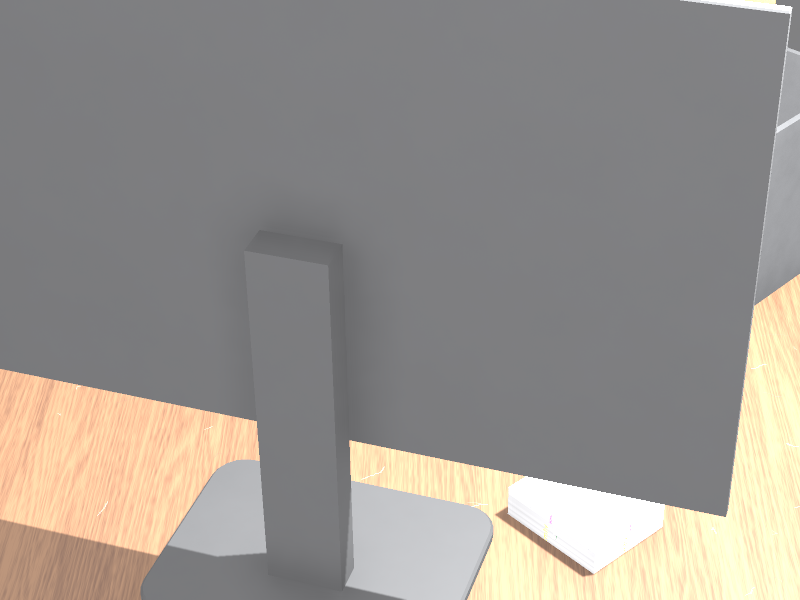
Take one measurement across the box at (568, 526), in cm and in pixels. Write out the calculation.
Actual span ~ 9.8 cm
Endpoints: (509, 514), (640, 541)
Span in pixels = sqrt((640 - 509)**2 + (541 - 514)**2) = 134 px
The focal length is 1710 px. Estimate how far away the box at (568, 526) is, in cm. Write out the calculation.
Depth = focal length * actual span / span in pixels = 1710 * 9.8 / 134 = 125.1 cm
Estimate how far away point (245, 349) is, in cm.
112.4
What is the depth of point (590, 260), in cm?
99.9
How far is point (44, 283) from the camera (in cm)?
115.0
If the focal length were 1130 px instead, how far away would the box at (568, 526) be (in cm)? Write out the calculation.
Depth = focal length * actual span / span in pixels = 1130 * 9.8 / 134 = 82.6 cm
